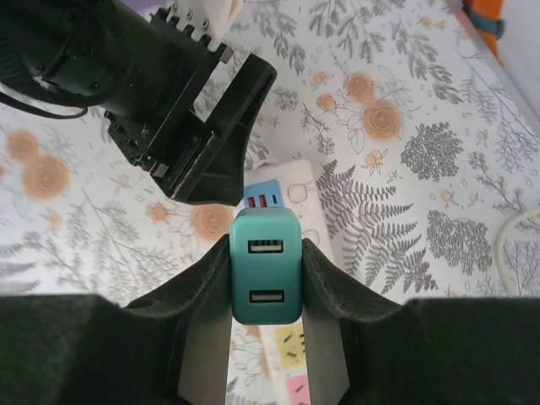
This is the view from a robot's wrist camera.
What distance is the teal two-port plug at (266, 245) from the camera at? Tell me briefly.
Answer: Its depth is about 0.117 m.
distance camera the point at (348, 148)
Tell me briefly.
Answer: Its depth is about 0.330 m.
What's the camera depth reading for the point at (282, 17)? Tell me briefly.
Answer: Somewhere near 0.346 m.
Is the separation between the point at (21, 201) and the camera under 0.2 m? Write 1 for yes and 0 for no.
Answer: 0
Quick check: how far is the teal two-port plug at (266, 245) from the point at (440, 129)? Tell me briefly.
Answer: Just about 0.289 m.
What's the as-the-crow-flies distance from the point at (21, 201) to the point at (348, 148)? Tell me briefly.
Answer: Roughly 0.329 m.
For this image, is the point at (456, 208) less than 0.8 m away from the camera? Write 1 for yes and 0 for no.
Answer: 1
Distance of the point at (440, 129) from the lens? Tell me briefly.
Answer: 0.332 m from the camera.
